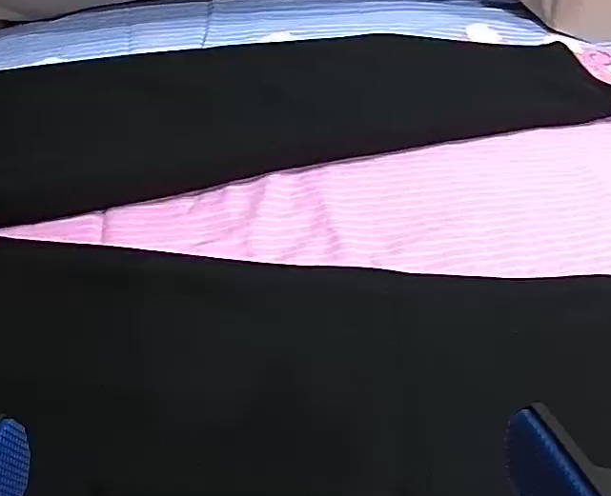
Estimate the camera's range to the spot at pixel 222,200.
about 31.9 cm
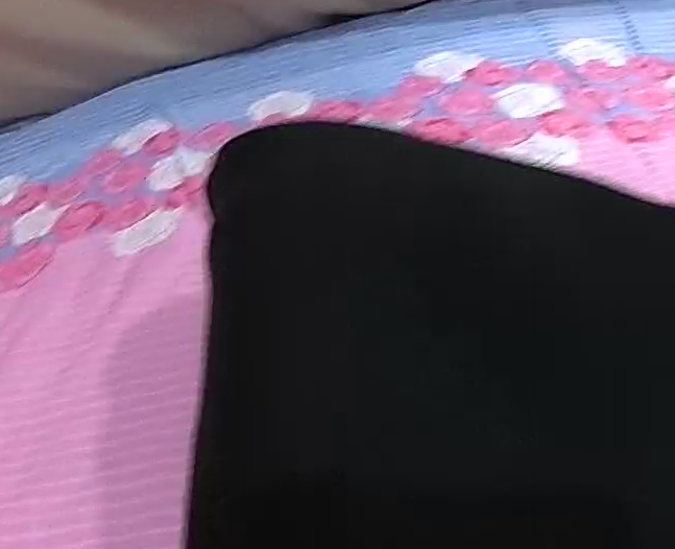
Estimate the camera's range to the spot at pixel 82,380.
about 24.4 cm
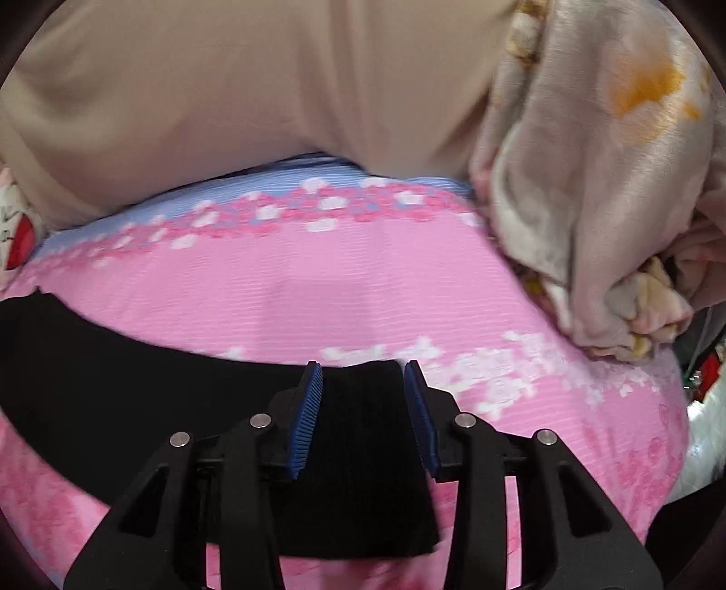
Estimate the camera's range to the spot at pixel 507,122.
about 26.4 cm
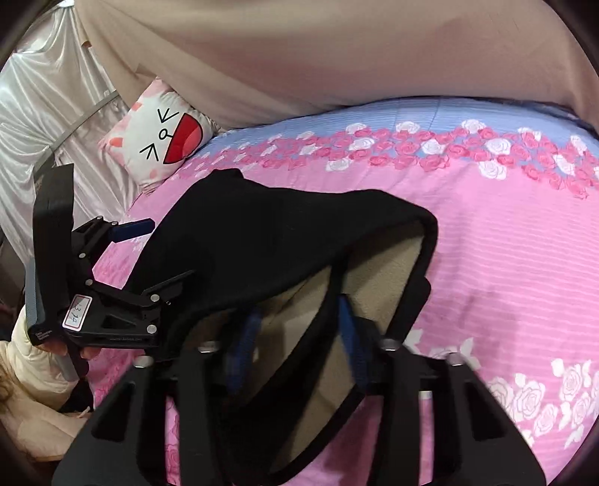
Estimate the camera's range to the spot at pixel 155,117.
about 59.1 cm
